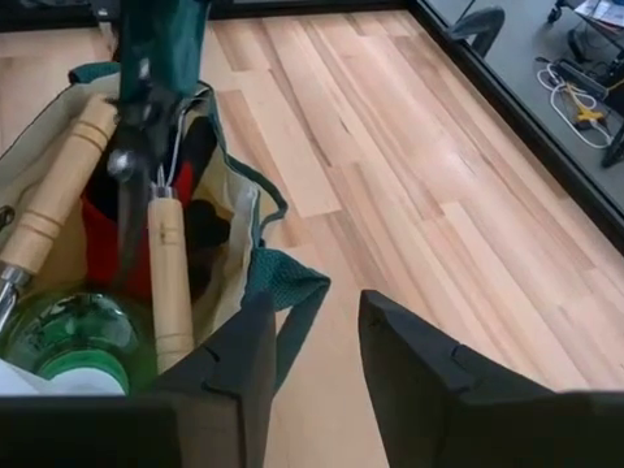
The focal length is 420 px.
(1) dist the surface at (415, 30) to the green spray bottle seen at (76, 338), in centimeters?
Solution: 59 centimetres
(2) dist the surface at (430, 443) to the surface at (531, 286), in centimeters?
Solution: 36 centimetres
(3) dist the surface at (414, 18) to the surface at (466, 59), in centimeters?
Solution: 11 centimetres
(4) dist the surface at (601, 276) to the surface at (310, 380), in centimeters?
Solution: 30 centimetres
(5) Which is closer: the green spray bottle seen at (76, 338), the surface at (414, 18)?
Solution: the green spray bottle seen at (76, 338)
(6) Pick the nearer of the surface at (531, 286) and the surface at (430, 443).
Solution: the surface at (430, 443)
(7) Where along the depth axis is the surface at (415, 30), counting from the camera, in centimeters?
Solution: 59 centimetres
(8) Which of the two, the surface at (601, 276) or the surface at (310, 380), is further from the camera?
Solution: the surface at (601, 276)
